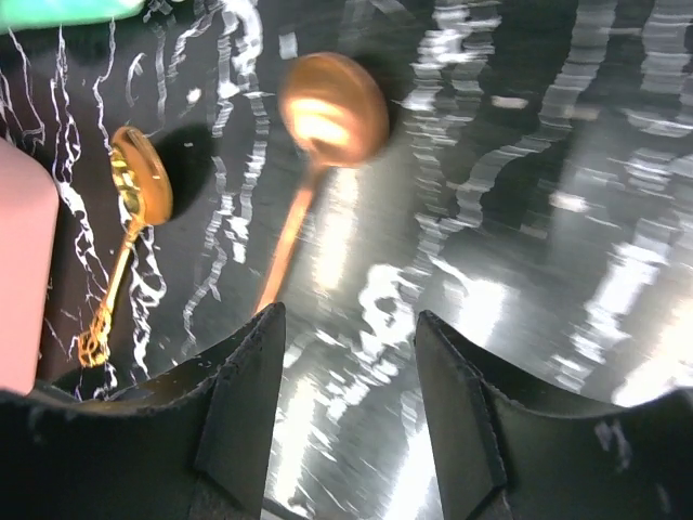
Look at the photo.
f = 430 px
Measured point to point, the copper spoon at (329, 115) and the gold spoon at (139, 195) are 0.116 m apart.
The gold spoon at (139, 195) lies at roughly 0.222 m from the camera.
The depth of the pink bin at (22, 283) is 0.271 m.
